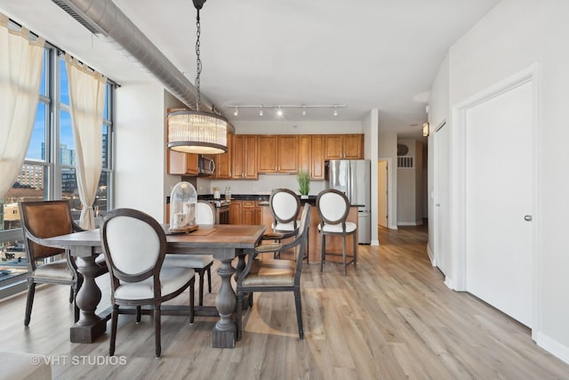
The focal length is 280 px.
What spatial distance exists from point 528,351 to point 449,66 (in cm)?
294

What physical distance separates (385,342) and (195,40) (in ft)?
11.4

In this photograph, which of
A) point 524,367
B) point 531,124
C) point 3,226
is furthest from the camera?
point 3,226

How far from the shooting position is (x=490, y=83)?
2566 mm

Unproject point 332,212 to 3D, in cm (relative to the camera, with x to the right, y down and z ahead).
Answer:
(65, 30, 377)

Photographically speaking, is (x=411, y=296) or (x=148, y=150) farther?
(x=148, y=150)

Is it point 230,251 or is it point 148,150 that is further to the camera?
point 148,150

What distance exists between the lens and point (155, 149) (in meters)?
4.44

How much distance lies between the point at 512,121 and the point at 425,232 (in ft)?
17.2

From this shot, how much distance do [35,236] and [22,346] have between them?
813mm

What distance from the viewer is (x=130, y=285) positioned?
6.03ft

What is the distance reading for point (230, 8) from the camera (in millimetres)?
2559

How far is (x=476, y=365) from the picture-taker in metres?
1.78

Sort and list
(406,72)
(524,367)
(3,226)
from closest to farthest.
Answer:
1. (524,367)
2. (3,226)
3. (406,72)

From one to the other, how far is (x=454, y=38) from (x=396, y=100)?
209 cm

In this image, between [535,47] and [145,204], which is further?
[145,204]

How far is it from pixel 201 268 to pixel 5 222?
217 centimetres

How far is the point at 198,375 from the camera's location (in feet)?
5.44

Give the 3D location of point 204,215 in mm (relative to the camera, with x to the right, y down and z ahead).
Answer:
(-878, 281, 3016)

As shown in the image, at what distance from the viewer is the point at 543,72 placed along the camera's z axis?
79.6 inches

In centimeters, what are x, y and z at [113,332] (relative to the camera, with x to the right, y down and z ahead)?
(-114, 95, 184)

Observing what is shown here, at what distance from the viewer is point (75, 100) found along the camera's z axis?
3.46 meters

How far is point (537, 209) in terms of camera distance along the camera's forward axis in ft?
6.79
